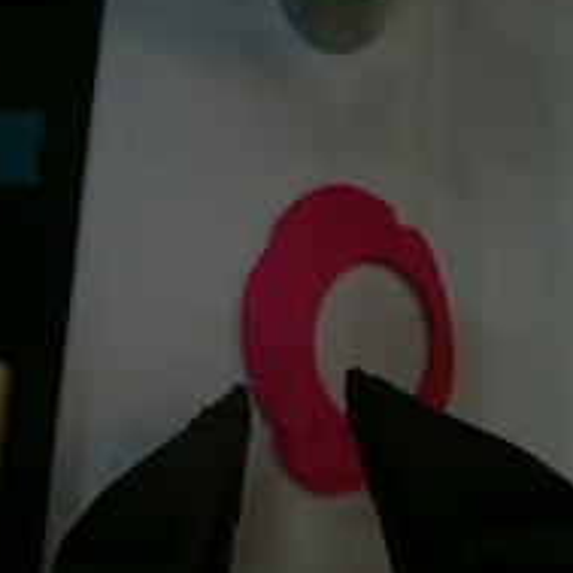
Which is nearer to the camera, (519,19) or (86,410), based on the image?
(86,410)

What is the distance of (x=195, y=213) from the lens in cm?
21.9

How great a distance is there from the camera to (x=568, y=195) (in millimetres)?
256

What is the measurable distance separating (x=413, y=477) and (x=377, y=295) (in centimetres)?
13.7

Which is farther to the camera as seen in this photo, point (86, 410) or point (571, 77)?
point (571, 77)

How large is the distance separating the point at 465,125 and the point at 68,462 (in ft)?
0.744

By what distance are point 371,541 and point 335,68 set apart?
17.3cm

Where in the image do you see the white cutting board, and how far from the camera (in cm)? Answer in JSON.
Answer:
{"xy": [171, 207], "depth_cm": 21.8}

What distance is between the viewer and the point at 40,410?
0.193m

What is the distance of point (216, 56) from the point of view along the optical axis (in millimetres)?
236

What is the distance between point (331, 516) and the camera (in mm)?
203

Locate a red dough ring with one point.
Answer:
(304, 359)

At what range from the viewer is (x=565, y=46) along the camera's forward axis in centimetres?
27.4

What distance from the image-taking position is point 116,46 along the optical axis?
22.8 cm

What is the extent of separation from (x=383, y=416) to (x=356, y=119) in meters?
0.158

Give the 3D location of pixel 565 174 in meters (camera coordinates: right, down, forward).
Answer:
(0.152, -0.046, 0.258)

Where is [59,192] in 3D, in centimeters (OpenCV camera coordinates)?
(-10.0, -3.1, 21.1)

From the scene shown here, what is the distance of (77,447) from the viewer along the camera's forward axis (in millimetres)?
191
